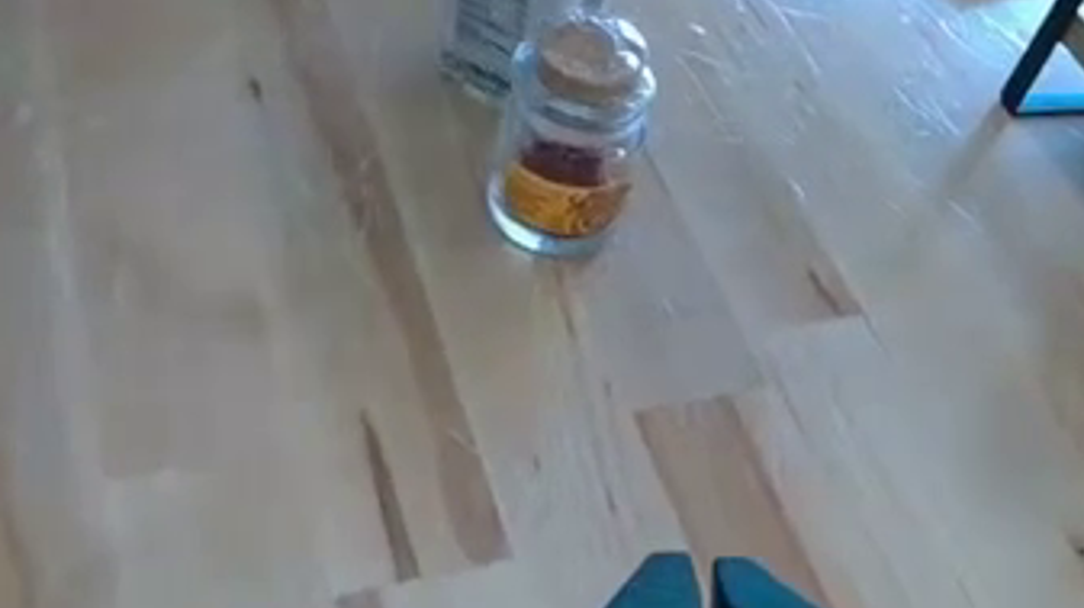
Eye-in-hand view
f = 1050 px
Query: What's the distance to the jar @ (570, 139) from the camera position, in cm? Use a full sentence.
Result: The jar @ (570, 139) sits 27.9 centimetres from the camera.
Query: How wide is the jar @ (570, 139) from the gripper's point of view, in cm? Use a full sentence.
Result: The width of the jar @ (570, 139) is 3.8 centimetres.
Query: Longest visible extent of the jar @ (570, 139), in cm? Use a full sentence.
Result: Along its longest axis, the jar @ (570, 139) measures 6.7 centimetres.
